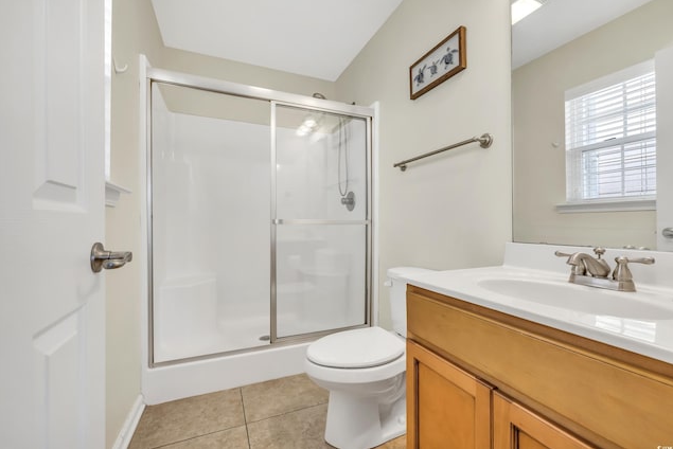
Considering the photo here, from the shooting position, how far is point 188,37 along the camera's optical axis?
2.22 meters

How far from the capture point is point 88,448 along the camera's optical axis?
580 millimetres

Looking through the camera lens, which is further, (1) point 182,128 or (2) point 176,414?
(1) point 182,128

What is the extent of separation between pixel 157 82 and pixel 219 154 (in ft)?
2.64

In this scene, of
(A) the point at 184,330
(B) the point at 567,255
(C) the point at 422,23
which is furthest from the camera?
(A) the point at 184,330

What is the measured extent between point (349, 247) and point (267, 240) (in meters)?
0.66

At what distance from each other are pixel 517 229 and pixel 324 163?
4.56 feet

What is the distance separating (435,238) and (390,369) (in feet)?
2.45

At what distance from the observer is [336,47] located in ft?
7.73

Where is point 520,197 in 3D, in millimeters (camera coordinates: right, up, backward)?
(757, 111, -1181)

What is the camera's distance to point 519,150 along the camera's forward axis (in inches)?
46.7

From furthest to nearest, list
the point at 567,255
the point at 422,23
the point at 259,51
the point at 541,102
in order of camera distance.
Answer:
the point at 259,51, the point at 422,23, the point at 541,102, the point at 567,255

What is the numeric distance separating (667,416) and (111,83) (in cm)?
179

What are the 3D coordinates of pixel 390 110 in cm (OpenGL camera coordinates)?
(38, 81, -204)

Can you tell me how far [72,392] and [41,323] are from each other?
20 cm

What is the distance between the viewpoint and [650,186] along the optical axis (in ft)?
2.76

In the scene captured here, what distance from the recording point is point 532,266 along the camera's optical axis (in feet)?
3.61

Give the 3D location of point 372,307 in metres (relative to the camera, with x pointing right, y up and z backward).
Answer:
(0.28, -0.65, -2.24)

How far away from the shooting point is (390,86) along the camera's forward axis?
6.65ft

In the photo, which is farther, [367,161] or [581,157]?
[367,161]

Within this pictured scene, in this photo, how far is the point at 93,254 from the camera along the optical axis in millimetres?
606

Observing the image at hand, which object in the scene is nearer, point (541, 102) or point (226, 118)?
point (541, 102)

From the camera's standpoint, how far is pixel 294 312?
6.85 ft
